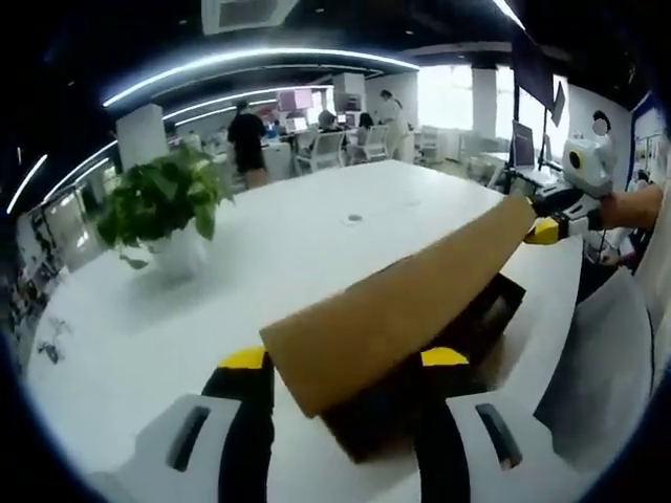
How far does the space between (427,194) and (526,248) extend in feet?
1.387

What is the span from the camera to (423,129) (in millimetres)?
4161

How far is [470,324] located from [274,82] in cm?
680.9

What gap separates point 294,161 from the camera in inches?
111.43

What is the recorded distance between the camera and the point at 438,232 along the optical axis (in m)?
0.538

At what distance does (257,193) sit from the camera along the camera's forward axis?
91.4cm

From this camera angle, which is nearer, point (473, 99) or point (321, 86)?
point (473, 99)

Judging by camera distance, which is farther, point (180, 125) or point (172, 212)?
point (180, 125)

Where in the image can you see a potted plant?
(168,204)

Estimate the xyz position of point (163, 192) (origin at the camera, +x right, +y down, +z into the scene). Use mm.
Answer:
(-309, -98, 276)

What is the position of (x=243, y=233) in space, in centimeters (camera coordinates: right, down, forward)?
(-29.3, -4.8, 60.3)

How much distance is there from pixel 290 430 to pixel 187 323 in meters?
0.280

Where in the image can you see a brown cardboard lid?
(405,299)

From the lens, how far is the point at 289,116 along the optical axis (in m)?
3.147

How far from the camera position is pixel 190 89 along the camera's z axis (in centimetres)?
325.4

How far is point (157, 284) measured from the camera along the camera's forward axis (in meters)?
0.419

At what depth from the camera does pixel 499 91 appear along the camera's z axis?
2880 mm

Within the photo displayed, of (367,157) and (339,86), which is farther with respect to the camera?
(339,86)

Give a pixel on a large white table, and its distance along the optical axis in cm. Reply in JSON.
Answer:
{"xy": [315, 231], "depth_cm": 58.0}

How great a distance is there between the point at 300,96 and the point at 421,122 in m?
3.414

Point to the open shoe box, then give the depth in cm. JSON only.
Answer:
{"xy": [493, 314], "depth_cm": 23.7}
